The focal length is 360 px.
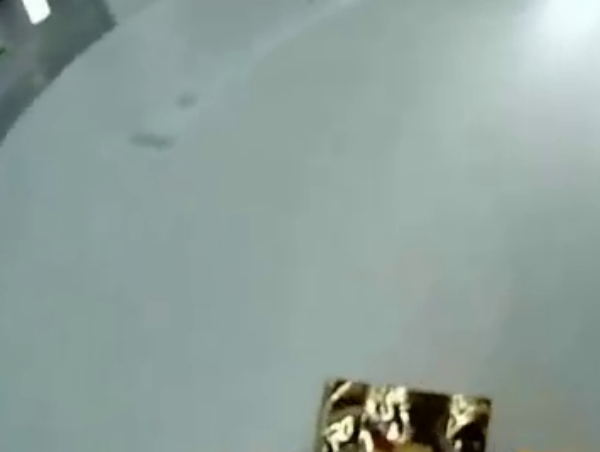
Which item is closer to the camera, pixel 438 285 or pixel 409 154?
pixel 438 285

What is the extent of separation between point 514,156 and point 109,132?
321mm

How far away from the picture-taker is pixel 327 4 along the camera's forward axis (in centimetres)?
34.5

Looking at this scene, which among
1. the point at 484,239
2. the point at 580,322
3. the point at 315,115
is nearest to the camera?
the point at 580,322

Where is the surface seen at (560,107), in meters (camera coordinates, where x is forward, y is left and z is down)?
(0.186, -0.163, -0.091)

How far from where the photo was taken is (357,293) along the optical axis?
0.144m

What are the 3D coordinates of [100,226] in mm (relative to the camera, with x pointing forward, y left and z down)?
(219, 137, -8)

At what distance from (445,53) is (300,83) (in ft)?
0.364

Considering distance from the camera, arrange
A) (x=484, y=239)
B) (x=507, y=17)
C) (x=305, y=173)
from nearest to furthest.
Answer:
(x=484, y=239) < (x=305, y=173) < (x=507, y=17)

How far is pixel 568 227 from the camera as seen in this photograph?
136mm

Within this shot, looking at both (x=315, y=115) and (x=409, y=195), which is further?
(x=315, y=115)

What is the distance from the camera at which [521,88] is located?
0.201 m

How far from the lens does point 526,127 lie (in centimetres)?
17.9

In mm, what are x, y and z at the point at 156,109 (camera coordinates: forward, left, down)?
(285, 129, -105)

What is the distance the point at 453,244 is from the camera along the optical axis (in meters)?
0.146

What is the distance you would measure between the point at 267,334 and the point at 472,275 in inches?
3.52

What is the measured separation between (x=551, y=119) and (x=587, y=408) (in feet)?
0.571

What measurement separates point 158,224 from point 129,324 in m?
0.059

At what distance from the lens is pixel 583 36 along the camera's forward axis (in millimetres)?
248

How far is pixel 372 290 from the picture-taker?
14.3 cm

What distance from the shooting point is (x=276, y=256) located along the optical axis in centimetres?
16.5

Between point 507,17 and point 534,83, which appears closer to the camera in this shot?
point 534,83

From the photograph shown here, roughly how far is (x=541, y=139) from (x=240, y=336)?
19.2 cm
